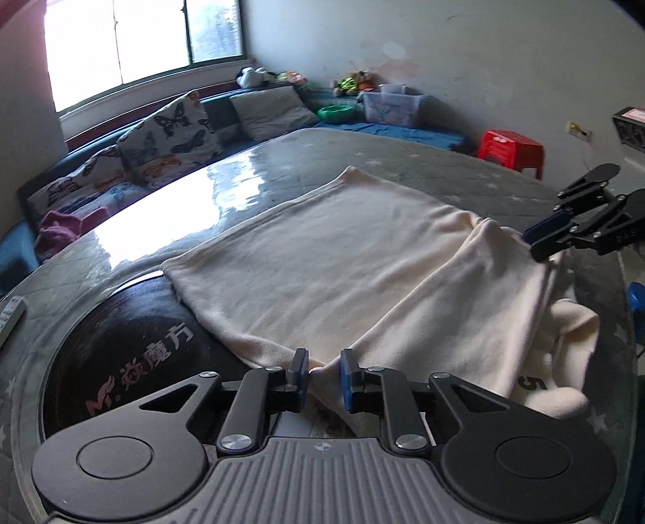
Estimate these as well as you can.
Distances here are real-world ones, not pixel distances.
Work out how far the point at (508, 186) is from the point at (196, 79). 284.1 cm.
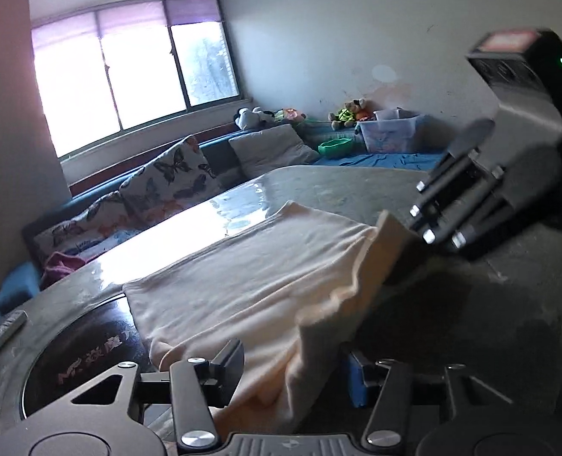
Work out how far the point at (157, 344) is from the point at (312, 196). 38.8 cm.
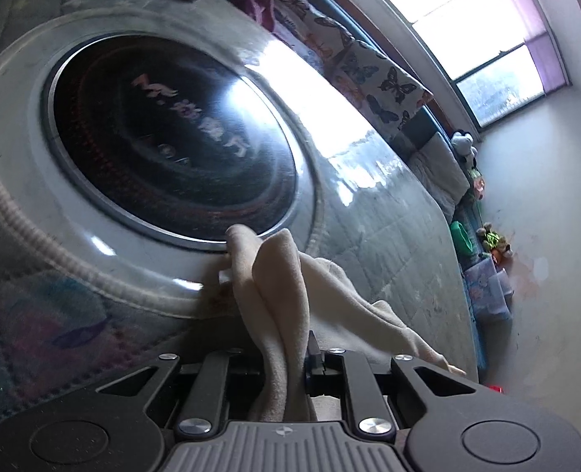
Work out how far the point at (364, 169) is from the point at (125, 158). 33.7 cm.
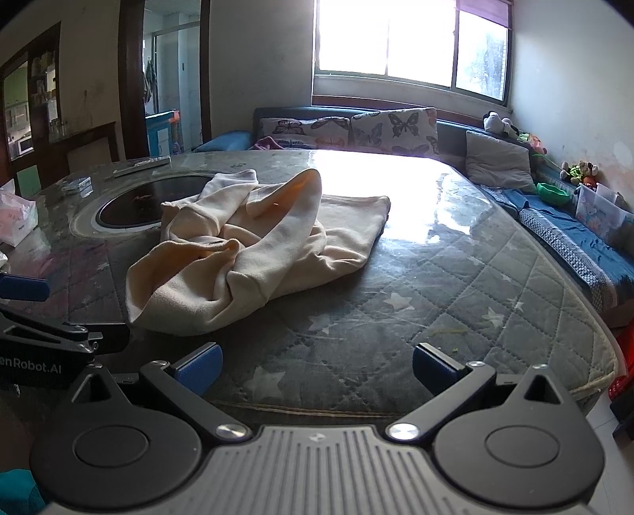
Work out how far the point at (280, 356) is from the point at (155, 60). 446.7 cm.
